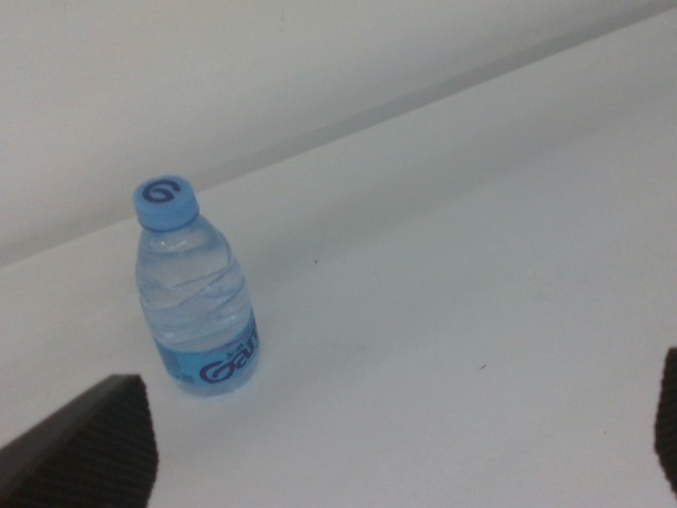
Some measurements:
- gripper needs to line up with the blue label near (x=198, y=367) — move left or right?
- left
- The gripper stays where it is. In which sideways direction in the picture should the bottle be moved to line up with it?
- right
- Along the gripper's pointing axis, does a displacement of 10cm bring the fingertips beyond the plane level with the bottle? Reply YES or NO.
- NO
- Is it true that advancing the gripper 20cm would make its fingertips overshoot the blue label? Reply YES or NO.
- NO
